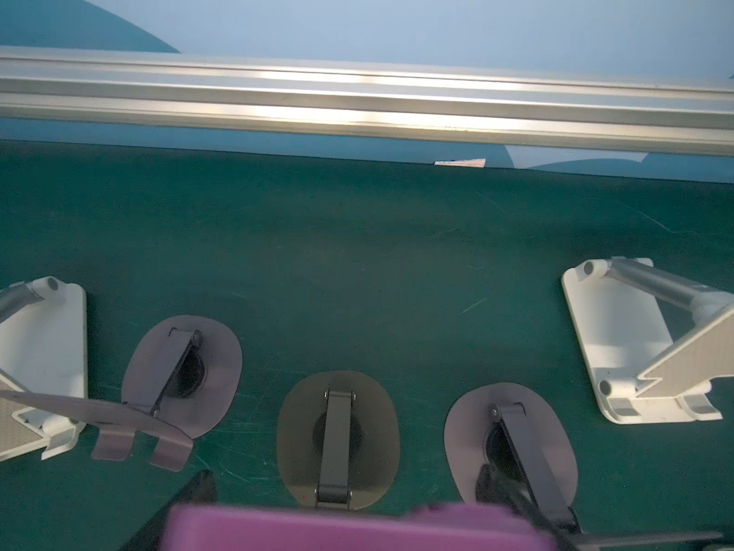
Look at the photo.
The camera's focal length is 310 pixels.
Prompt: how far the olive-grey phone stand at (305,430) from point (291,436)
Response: Approx. 0.4 inches

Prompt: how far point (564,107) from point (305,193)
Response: Approx. 7.7 inches

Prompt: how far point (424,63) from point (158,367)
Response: Approx. 10.6 inches

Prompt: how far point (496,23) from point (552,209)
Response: Approx. 5.7 inches

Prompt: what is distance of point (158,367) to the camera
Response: Approx. 7.4 inches

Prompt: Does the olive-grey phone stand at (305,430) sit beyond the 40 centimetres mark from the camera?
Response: No

